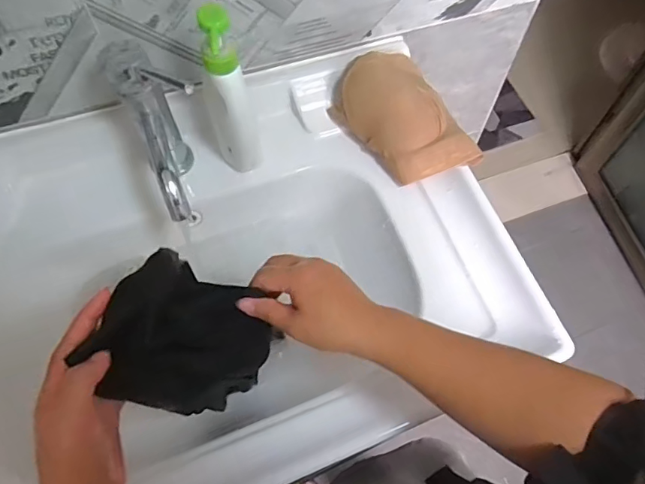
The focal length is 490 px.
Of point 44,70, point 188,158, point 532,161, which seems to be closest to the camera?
point 44,70

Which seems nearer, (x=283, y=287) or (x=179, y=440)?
(x=283, y=287)

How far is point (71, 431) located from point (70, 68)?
1.355 ft

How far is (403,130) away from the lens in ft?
2.048

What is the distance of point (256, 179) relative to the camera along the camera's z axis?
709 mm

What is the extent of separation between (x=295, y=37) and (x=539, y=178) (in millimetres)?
1246

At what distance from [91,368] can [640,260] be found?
1.547 metres

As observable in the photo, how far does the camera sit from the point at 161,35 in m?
0.574

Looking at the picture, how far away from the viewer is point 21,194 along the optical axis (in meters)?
0.640

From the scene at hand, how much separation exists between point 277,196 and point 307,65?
192 mm

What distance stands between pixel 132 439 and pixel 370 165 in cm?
43.3

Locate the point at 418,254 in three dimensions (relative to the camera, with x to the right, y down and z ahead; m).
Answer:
(0.121, 0.015, 0.601)

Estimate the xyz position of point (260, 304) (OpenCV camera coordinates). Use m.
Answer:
(-0.051, 0.053, 0.430)

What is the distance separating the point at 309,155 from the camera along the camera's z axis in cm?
69.2

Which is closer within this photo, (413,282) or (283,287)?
(283,287)

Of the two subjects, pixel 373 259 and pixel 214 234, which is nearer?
pixel 373 259

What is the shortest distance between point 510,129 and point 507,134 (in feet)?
0.122

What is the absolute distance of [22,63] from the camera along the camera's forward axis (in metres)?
0.550

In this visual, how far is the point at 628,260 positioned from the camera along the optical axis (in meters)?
1.464

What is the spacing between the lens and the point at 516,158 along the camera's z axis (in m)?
1.713

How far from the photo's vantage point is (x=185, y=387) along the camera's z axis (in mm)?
437

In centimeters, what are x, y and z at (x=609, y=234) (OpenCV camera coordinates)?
(92.0, -2.6, 150.7)

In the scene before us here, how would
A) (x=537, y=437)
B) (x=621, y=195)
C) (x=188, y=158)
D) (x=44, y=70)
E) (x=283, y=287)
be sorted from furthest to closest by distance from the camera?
(x=621, y=195)
(x=188, y=158)
(x=44, y=70)
(x=283, y=287)
(x=537, y=437)
